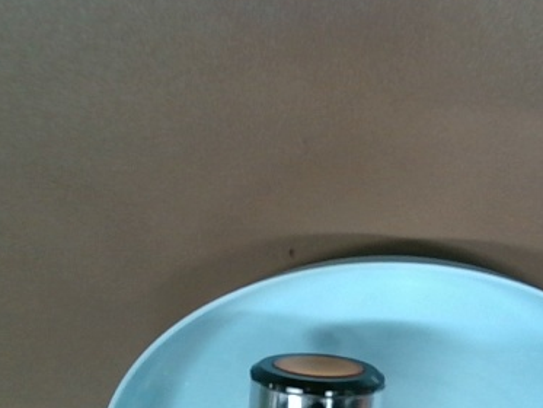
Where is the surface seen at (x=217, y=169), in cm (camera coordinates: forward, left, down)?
(15.3, 1.4, -0.9)

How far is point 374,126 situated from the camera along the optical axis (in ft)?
0.463

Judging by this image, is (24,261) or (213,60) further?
(24,261)

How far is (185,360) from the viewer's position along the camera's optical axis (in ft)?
0.558

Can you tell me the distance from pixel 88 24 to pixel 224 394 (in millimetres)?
112

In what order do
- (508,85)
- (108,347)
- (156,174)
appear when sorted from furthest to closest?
(108,347)
(156,174)
(508,85)

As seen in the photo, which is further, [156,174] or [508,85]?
[156,174]

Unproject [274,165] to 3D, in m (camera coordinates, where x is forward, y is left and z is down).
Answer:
(0.150, -0.001, -0.010)

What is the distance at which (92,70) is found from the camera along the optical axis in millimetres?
150

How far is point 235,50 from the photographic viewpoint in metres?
0.141

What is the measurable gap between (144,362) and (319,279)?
5.3cm

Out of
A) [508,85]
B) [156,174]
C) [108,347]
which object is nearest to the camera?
[508,85]

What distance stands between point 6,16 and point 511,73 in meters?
0.121

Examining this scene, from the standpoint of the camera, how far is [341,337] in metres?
0.162

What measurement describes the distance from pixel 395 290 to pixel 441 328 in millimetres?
19

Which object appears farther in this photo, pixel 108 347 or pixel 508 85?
pixel 108 347

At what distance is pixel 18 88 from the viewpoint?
0.510ft

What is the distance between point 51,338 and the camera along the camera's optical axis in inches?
7.32

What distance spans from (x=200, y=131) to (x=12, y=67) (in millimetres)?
49

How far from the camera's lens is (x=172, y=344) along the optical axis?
0.515ft

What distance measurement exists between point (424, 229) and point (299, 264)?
0.036m

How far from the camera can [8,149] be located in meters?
0.163

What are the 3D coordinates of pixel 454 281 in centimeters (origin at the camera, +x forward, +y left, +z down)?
(14.6, -4.9, 2.1)
